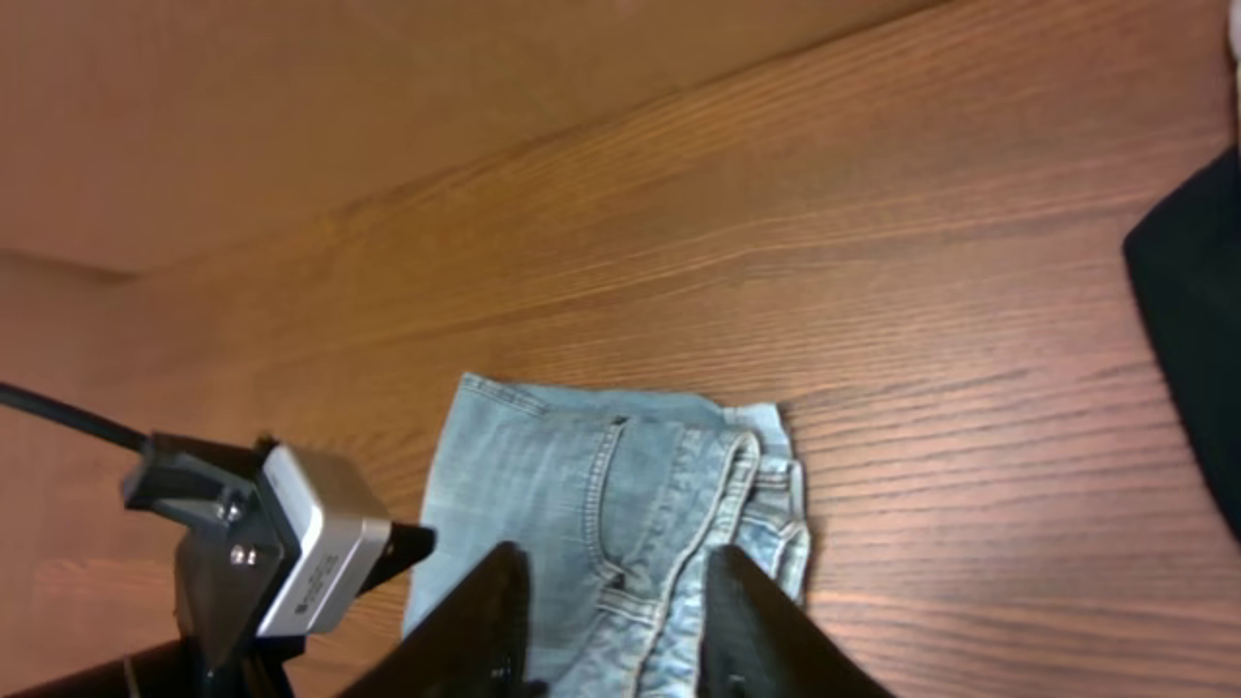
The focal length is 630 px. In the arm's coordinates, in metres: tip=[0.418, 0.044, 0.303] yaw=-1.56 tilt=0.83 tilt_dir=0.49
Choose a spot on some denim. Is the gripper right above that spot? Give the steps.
Denim: at (617, 477)
Going straight down, the gripper lands at: (861, 544)
Gap right in the picture ≈ -0.144 m
Gap up in the picture ≈ 0.041 m
Picture right, in the arm's axes = (cos(yaw), sin(yaw)) = (cos(-1.56), sin(-1.56)) = (0.011, -1.000)
Picture up, in the arm's axes = (-sin(yaw), cos(yaw)) = (1.000, 0.011)
Move = gap right * picture right + gap up * picture up = -0.144 * (0.011, -1.000) + 0.041 * (1.000, 0.011) = (0.039, 0.144) m
Goal = tip + move = (0.418, 0.044) + (0.039, 0.144) = (0.457, 0.188) m
Length of the move = sqrt(0.039^2 + 0.144^2) = 0.149 m
Lined up (within 0.02 m)? 0.149 >= 0.02, so no
